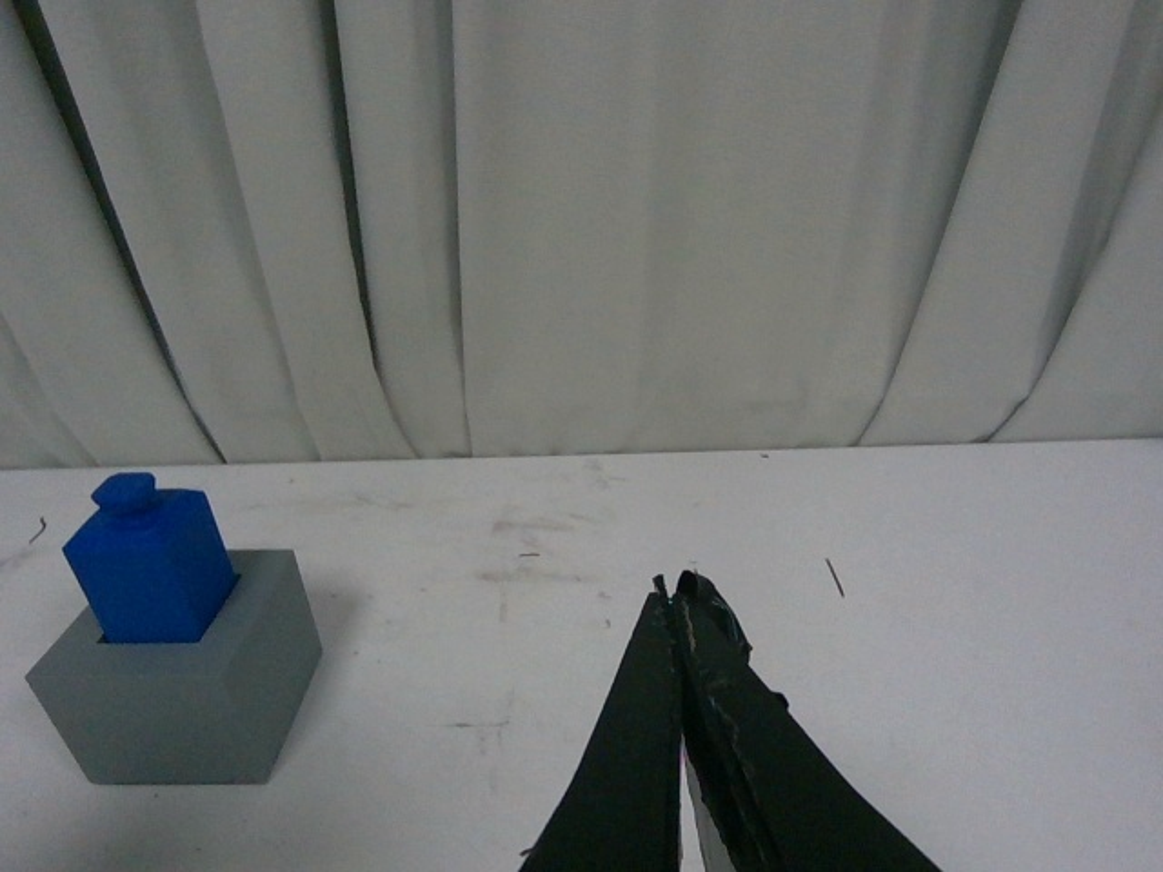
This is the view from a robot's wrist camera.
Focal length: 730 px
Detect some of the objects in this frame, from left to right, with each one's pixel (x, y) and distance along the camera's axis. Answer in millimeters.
blue block: [151, 565]; 315 mm
gray box: [220, 707]; 329 mm
white curtain: [251, 229]; 480 mm

